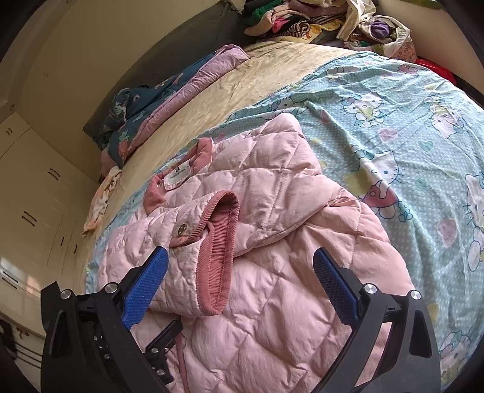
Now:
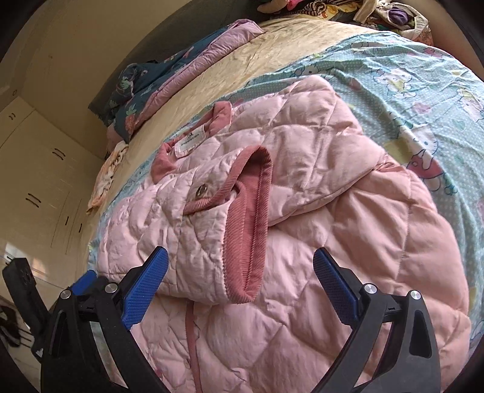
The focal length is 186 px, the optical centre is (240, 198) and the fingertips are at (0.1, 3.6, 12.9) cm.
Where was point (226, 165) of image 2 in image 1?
[199, 210]
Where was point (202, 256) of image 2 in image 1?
[182, 280]
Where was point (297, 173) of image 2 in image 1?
[259, 213]
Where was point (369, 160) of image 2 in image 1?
[321, 198]
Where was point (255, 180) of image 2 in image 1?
[225, 219]
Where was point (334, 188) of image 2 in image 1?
[288, 225]
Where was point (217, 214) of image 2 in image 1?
[192, 249]
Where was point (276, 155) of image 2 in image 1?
[242, 196]
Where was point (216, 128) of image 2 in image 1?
[199, 166]
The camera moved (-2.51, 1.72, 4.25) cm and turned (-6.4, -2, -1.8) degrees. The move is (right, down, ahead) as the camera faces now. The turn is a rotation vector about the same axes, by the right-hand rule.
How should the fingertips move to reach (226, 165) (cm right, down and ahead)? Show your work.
In image 1: (199, 210)
Lens distortion: small
Without the rotation = (199, 210) rotated by (6.4, 2, 1.8) degrees = (206, 188)
Shift in y = 188 - 165 = 23 px
Pixels from centre = 188 - 198 = -10 px
Depth = (focal length * move down - pixels from centre * move ahead) / shift = (186 * 1.72 - (-10) * 4.25) / 23 = (319.92 - (-42.5)) / 23 = 362.42 / 23 = 15.8 cm
Right of the camera = (x - centre x) * depth / focal length = (226 - 240) * 15.8 / 186 = -1.2 cm
Down from the camera = (y - centre y) * depth / focal length = (165 - 198) * 15.8 / 186 = -2.8 cm
From the fingertips = (right, down, depth) - fingertips = (-1.2, -2.8, 15.8) - (0.1, 3.6, 12.9) = (-1.3, -6.4, 2.9) cm
Between the fingers? no
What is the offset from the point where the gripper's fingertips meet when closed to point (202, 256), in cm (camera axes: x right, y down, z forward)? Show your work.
In image 1: (182, 280)
Lens distortion: too large to triangulate
Depth by eye: about 13.2 cm
Right of the camera: about -2.9 cm
Down from the camera: about 4.3 cm
From the fingertips = (right, down, depth) - fingertips = (-2.9, 4.3, 13.2) - (0.1, 3.6, 12.9) = (-3.0, 0.7, 0.3) cm
Between the fingers? maybe
